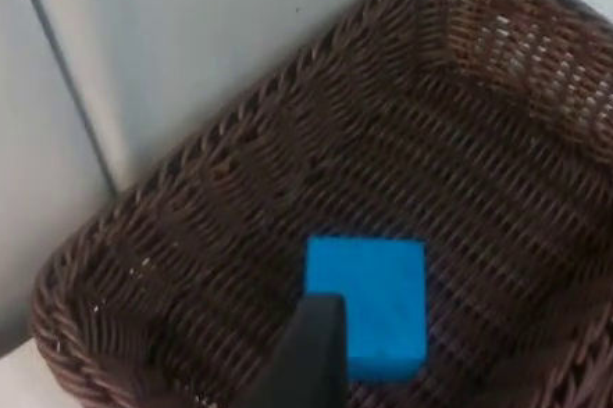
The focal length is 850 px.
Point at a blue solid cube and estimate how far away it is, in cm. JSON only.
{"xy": [376, 274], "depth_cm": 34.9}
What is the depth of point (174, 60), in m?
0.359
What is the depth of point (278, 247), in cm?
41.3
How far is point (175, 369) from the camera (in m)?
0.383
